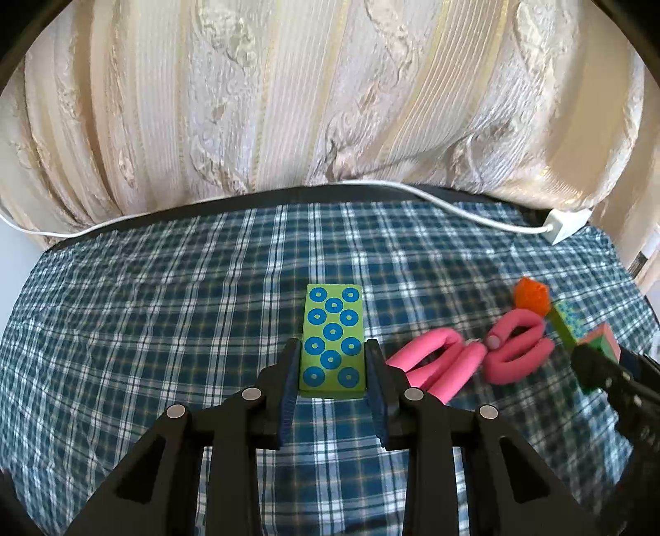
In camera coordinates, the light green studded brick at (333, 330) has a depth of 12 cm.
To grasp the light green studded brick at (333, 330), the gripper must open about 3 cm.
